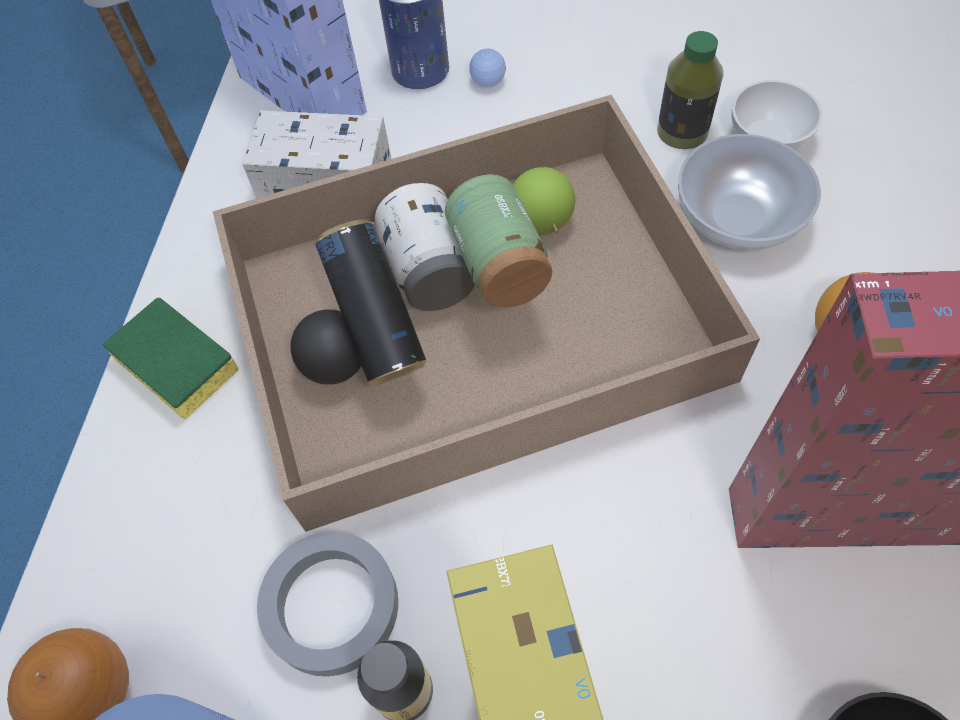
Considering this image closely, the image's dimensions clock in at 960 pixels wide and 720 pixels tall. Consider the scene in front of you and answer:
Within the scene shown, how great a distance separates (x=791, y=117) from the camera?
0.895 meters

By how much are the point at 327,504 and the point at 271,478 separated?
0.271 ft

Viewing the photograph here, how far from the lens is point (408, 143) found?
3.013ft

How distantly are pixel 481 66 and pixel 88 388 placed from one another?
1.102 meters

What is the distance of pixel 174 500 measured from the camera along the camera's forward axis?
727 mm

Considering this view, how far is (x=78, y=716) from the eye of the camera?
588 millimetres

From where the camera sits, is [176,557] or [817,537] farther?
[176,557]

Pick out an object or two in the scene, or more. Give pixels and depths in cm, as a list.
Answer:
- jar [423,247]: 75.4 cm
- box [310,148]: 83.8 cm

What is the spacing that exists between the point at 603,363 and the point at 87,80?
5.927ft

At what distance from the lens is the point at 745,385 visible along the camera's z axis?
75.5 centimetres

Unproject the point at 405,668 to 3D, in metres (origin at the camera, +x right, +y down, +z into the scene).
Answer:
(-0.049, 0.201, 0.554)

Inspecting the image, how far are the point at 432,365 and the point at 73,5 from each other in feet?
6.490

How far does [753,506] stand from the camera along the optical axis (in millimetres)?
633

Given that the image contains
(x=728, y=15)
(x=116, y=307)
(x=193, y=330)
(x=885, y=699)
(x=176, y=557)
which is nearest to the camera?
(x=885, y=699)

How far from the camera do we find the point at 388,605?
2.134 feet

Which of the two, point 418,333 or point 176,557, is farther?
point 418,333

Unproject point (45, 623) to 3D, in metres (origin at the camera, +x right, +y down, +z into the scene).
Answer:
(-0.348, 0.211, 0.681)

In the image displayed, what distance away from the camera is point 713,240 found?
80.2cm
